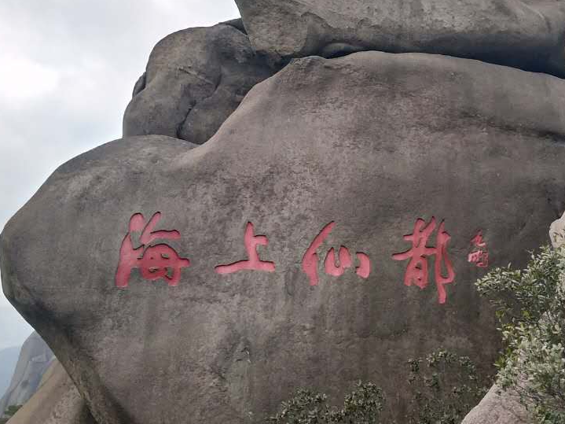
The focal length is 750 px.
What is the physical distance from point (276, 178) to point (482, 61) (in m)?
3.64

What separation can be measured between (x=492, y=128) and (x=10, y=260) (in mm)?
5822

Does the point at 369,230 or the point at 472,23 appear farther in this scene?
the point at 472,23

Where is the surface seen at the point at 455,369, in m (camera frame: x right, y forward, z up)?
(1.80, 7.90, -1.62)

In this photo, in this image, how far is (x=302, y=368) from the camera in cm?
798

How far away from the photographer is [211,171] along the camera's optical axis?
345 inches

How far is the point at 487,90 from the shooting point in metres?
9.50

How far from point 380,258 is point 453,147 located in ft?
5.66

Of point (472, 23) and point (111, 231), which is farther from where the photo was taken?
point (472, 23)

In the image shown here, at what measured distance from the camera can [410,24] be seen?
9903 mm

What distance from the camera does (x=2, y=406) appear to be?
32618 millimetres

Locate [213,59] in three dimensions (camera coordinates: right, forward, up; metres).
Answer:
(-1.04, 11.22, 2.30)

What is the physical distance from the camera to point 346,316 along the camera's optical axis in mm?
8189

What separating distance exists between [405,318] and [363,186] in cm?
156

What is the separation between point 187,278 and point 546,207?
435 centimetres

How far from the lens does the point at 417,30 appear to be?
9.92 m

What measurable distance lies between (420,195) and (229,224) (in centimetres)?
223

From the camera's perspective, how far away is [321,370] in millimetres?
7984

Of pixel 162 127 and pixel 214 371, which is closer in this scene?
pixel 214 371

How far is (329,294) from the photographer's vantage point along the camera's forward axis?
8.27 metres

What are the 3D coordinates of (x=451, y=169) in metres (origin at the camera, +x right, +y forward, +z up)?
(2.02, 8.89, 0.51)
